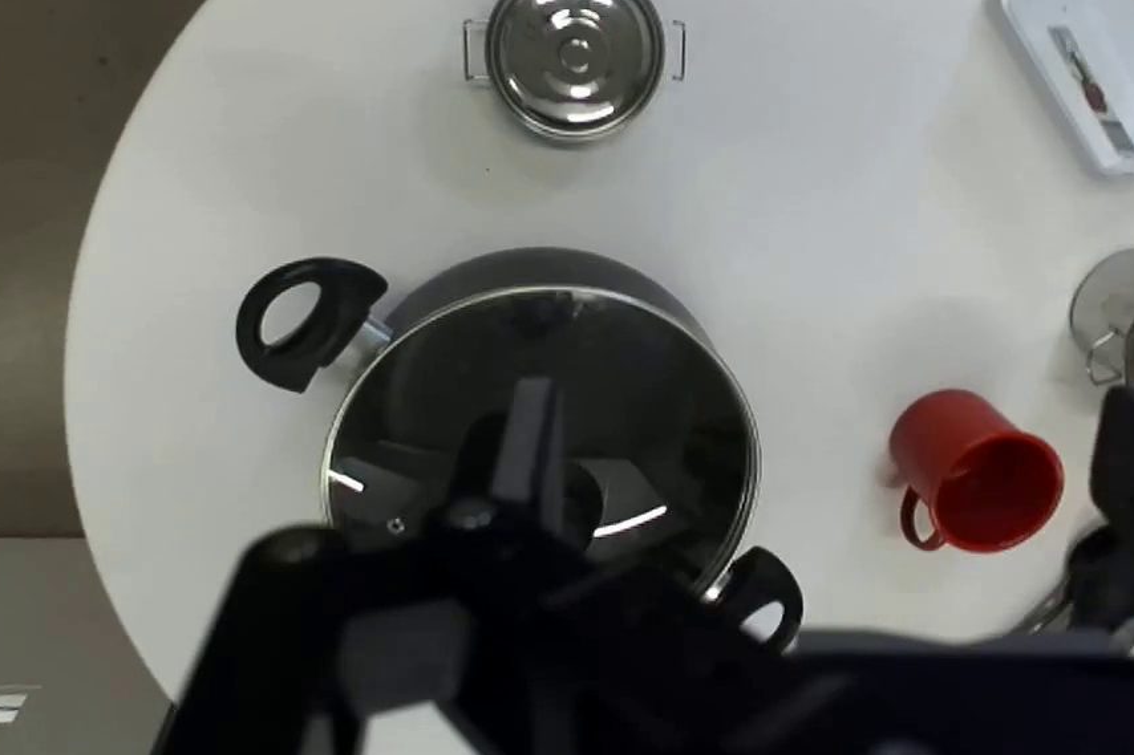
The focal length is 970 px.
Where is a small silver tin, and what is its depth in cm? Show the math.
Location: (574, 56)
Edge pixels: (502, 97), (649, 0)
Apparent span = √((649 - 502)² + (97 - 0)²) = 176 px
True span ≈ 9.9 cm
Distance from the camera = focal length × true span / apparent span = 970 × 9.9 / 176 = 54.6 cm
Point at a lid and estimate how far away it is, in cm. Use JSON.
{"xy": [602, 374], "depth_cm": 60.9}
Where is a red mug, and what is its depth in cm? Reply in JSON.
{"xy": [962, 473], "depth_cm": 66.5}
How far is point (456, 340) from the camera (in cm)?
58.7
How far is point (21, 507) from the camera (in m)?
1.45
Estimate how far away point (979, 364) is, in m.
0.70
